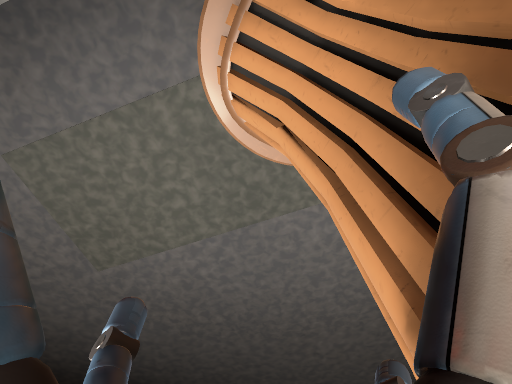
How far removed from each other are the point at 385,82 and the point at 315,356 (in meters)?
1.864

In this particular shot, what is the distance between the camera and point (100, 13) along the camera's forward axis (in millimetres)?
943

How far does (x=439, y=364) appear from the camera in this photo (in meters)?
0.050

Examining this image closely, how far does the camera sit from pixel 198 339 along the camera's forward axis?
1731mm

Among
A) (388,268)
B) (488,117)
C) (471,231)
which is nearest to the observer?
(471,231)

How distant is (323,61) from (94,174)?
3.489 ft

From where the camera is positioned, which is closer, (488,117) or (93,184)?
(488,117)

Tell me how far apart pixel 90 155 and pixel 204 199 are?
1.552 ft

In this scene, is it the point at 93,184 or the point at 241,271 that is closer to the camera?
the point at 93,184

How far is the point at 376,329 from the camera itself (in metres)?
1.701

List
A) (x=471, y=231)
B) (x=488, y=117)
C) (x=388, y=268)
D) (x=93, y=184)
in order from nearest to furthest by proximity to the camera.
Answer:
(x=471, y=231) → (x=488, y=117) → (x=388, y=268) → (x=93, y=184)

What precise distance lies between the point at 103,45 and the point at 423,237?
1113 millimetres

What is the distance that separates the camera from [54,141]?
1.141m

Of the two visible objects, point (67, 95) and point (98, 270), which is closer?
point (67, 95)

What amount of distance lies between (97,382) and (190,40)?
1.033 meters

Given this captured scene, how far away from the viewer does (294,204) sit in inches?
50.69

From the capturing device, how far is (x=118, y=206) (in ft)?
4.214

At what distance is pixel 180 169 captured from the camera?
1.203 meters

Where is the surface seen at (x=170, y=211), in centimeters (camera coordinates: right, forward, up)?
(-37.1, 129.9, -8.5)

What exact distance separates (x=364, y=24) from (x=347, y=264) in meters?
1.238

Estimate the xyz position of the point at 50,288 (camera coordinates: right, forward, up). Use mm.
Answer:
(-1045, 1522, -491)

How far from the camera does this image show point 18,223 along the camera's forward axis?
4.355 ft

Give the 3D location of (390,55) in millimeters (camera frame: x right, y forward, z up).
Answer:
(159, 353, 161)
